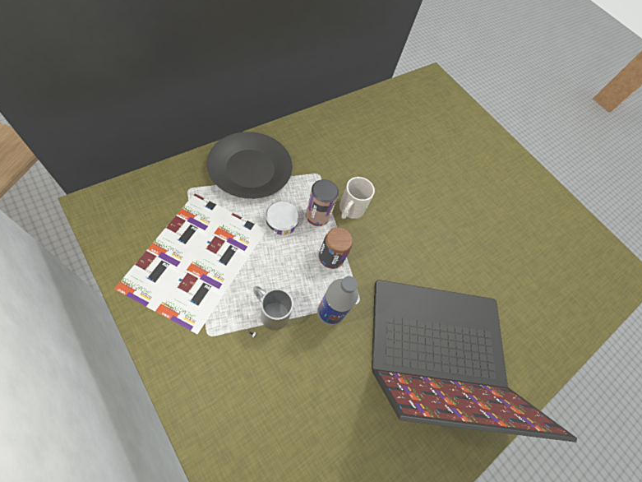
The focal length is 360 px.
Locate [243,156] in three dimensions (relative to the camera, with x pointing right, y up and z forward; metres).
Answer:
(-0.216, 0.235, 1.000)

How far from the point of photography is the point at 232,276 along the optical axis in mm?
840

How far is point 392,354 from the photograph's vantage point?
31.74 inches

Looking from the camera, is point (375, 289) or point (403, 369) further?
point (375, 289)

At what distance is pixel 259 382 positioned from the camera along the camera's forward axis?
0.747 meters

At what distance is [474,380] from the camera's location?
811 mm

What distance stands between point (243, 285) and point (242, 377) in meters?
0.202

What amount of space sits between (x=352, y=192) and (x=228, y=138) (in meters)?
0.376

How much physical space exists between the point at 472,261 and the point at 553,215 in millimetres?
358

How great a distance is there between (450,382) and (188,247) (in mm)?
672

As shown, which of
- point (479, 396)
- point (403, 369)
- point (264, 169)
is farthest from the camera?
point (264, 169)

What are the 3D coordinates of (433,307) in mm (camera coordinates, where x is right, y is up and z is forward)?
(276, -162, 878)

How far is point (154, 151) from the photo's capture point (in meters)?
1.148

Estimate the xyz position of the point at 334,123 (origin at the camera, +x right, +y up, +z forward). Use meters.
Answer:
(0.043, 0.367, 1.122)

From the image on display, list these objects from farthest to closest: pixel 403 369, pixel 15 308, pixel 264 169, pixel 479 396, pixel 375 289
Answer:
pixel 264 169 → pixel 375 289 → pixel 403 369 → pixel 479 396 → pixel 15 308

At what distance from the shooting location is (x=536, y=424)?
644mm

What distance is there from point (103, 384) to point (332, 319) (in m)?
0.578

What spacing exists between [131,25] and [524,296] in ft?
3.829

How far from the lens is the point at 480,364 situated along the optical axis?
83.0 cm

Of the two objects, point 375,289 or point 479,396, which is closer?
point 479,396

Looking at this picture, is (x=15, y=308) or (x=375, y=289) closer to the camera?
(x=15, y=308)

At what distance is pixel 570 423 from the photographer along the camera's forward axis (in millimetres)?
1661

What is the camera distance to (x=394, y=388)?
696 millimetres
